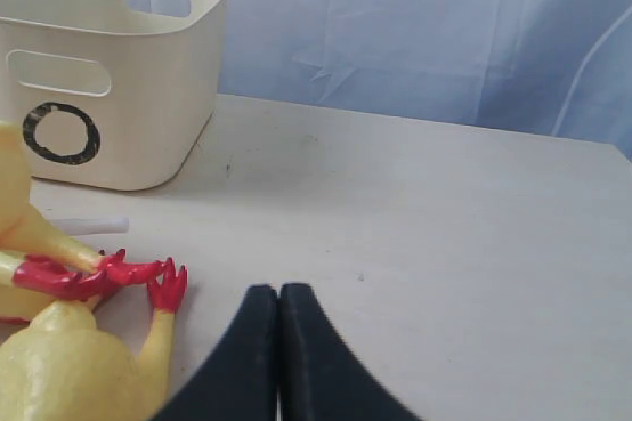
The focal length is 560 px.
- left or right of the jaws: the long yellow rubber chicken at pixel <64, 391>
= left
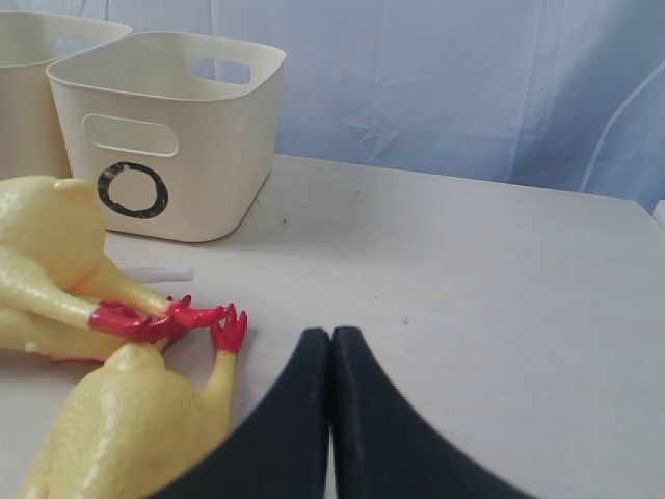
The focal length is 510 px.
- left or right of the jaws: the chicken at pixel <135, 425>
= left
